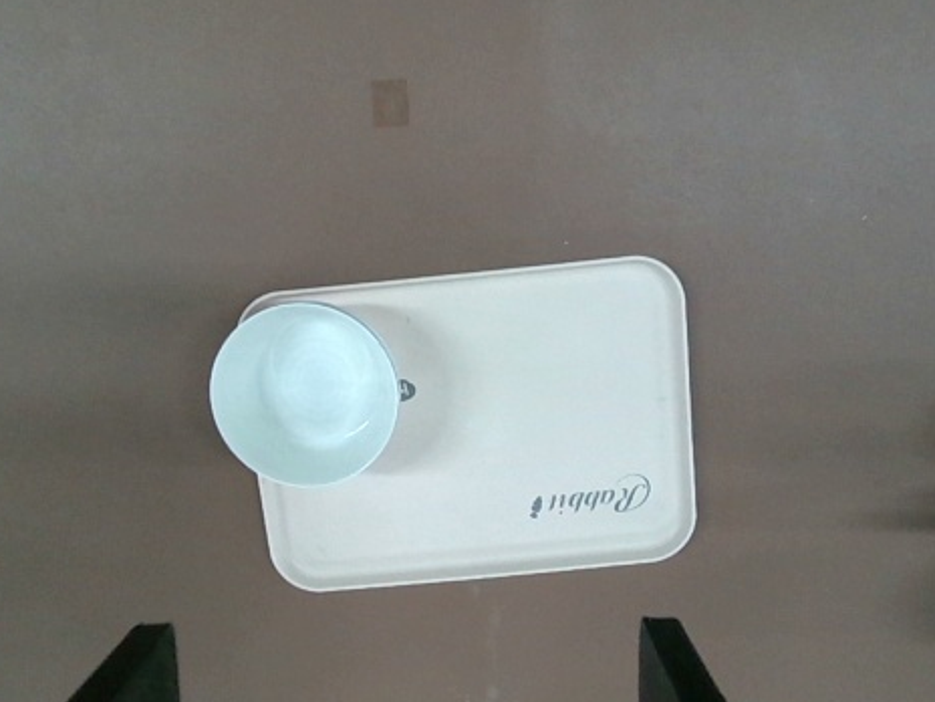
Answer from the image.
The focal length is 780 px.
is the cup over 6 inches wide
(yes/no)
no
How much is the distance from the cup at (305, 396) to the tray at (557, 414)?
6.9 inches
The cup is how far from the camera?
20.9 inches
